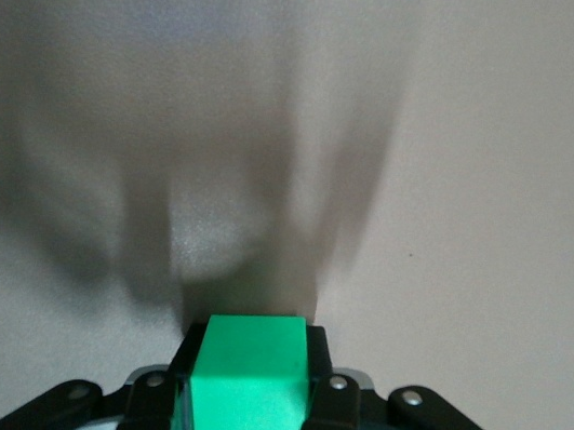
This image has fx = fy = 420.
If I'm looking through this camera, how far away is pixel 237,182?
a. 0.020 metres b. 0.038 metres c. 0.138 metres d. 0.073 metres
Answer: c. 0.138 metres
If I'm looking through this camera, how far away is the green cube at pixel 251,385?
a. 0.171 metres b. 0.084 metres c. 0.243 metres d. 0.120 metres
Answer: d. 0.120 metres
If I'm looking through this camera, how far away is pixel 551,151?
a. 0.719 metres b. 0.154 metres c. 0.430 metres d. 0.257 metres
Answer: b. 0.154 metres
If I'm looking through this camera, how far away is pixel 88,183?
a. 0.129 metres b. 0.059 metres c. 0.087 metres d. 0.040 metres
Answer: a. 0.129 metres
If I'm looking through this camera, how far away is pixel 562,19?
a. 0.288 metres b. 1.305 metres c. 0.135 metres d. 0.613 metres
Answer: c. 0.135 metres
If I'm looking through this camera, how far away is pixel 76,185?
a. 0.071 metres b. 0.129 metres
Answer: b. 0.129 metres
